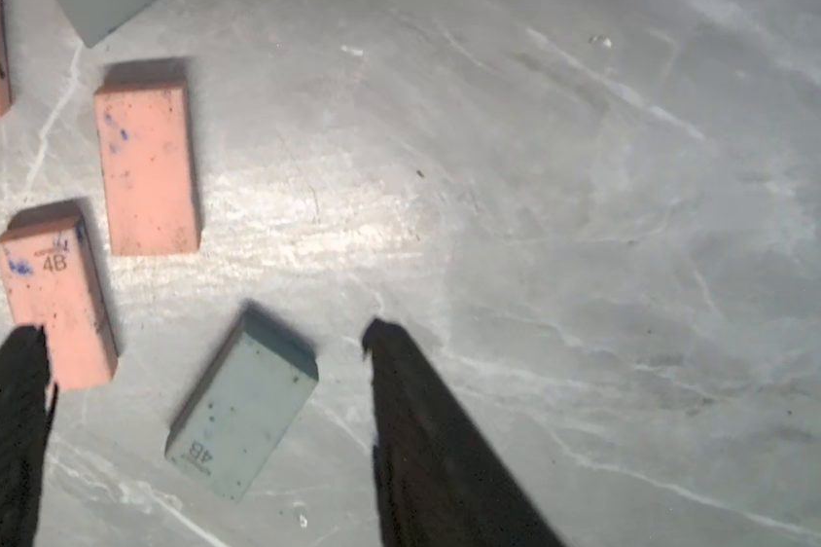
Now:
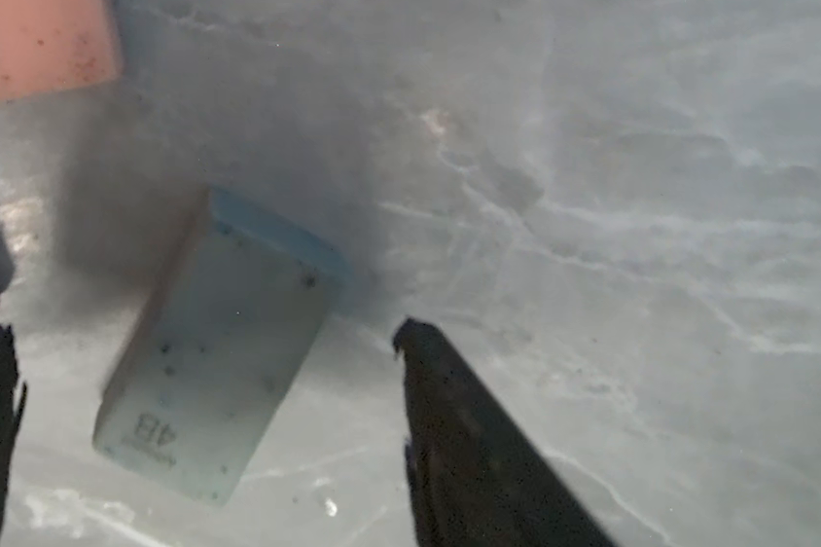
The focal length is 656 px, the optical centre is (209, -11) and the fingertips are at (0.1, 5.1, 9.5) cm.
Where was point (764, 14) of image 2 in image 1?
[582, 256]
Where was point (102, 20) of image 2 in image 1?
[192, 221]
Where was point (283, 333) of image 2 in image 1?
[279, 407]
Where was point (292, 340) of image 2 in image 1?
[284, 411]
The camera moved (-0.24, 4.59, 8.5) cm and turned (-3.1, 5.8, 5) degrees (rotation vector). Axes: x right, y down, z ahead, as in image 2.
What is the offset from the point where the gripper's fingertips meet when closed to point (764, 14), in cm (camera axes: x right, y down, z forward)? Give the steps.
Same point in image 1: (582, 256)
Lens distortion: small
With the camera's turn undone = (582, 256) rotated by (3.1, -5.8, -5) degrees = (511, 175)
Disparity in x = 511 - 764 = -253 px
Pixels from centre = 511 - 209 = 302 px
Depth = (focal length · move right - pixels from centre · move ahead) / disparity = (656 · (-0.24) - 302 · 8.5) / (-253) = (-157.44 - 2567) / (-253) = -2724.44 / (-253) = 10.8 cm
Right of the camera = (x - centre x) · depth / focal length = (764 - 209) · 10.8 / 656 = 9.1 cm
Down from the camera = (y - centre y) · depth / focal length = (14 - (-11)) · 10.8 / 656 = 0.4 cm
Offset = (right, down, depth) - fingertips = (9.1, 0.4, 10.8) - (0.1, 5.1, 9.5) = (9.0, -4.7, 1.3) cm
Between the fingers? no
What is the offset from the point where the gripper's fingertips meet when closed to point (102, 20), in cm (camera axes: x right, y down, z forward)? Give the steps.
Same point in image 1: (192, 221)
Lens distortion: small, but non-square pixels can throw off triangulation
Estimated depth ≈ 9.7 cm
Right of the camera = (x - centre x) · depth / focal length = (102 - 209) · 9.7 / 656 = -1.6 cm
Down from the camera = (y - centre y) · depth / focal length = (20 - (-11)) · 9.7 / 656 = 0.5 cm
Offset = (right, down, depth) - fingertips = (-1.6, 0.5, 9.7) - (0.1, 5.1, 9.5) = (-1.7, -4.6, 0.2) cm
Between the fingers? no
